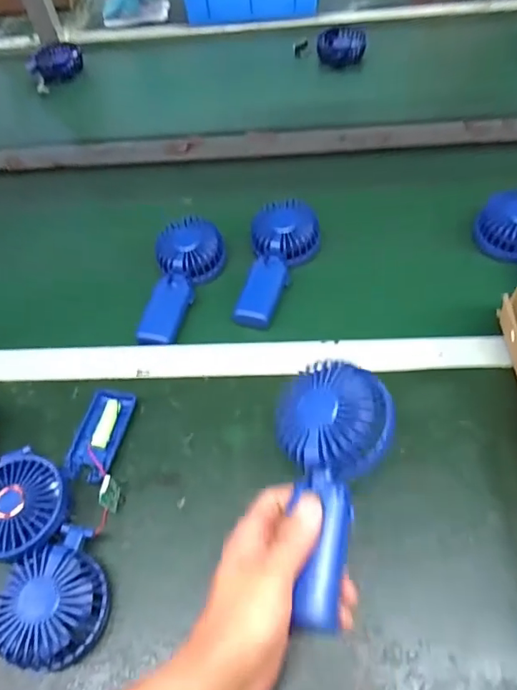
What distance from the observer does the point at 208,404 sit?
1.728 feet

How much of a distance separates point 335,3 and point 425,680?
1.690 m

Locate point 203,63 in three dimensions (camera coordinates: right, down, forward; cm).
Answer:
(-10.8, -55.8, 98.8)

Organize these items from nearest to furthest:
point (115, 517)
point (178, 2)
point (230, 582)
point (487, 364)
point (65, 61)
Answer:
point (230, 582) < point (115, 517) < point (487, 364) < point (65, 61) < point (178, 2)

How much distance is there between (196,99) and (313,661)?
100.4 centimetres

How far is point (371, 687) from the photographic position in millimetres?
369

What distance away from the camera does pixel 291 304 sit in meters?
1.070

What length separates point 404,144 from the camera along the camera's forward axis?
2.534 feet

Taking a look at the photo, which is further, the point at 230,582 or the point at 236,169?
the point at 236,169

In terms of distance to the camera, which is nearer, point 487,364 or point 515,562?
point 515,562

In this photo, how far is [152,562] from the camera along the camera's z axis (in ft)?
1.413

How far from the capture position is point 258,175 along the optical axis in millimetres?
974

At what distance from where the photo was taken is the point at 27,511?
16.91 inches

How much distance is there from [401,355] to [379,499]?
16.5 centimetres

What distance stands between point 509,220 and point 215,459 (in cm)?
44.4

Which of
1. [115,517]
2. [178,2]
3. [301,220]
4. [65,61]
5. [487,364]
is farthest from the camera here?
[178,2]

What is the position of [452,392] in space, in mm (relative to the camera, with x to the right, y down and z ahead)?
(197, 48, 505)

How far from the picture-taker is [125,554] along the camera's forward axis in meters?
0.437

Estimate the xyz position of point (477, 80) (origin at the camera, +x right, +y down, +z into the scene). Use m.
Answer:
(0.488, -0.587, 1.109)

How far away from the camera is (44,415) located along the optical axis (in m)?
0.532

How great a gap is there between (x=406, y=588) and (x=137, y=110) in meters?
1.007

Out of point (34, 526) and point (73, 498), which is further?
point (73, 498)

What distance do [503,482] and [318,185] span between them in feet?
2.280
